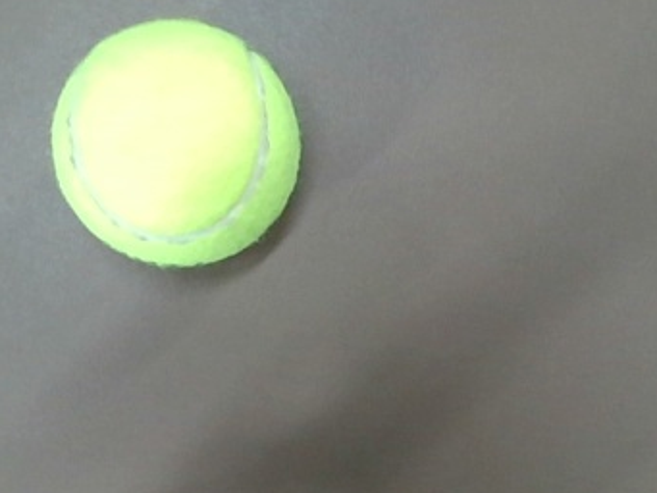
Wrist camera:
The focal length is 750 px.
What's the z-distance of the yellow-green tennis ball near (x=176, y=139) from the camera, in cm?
The depth is 18.3 cm.
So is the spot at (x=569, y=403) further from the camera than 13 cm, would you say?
Yes.
